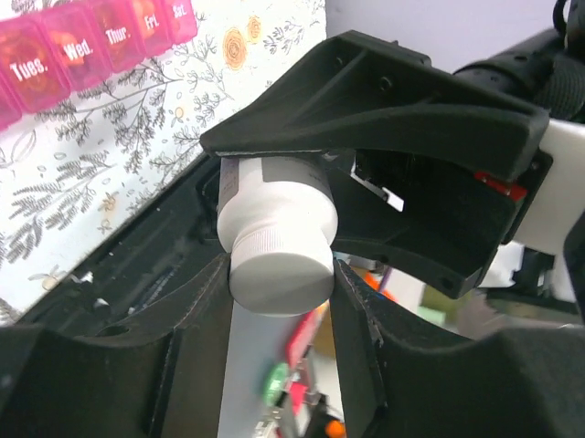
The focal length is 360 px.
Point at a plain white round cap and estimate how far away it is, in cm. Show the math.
Position in the image: (281, 276)
Edge pixels: (230, 270), (333, 270)
Span in pixels = 333 - 230 = 103 px
True span ≈ 3.5 cm
Distance from the camera = focal length * true span / span in pixels = 360 * 3.5 / 103 = 12.2 cm
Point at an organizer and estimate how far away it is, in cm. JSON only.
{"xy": [59, 50], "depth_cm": 18.0}
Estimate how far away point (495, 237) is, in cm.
14.8
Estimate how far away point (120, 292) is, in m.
0.28
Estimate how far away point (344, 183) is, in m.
0.21
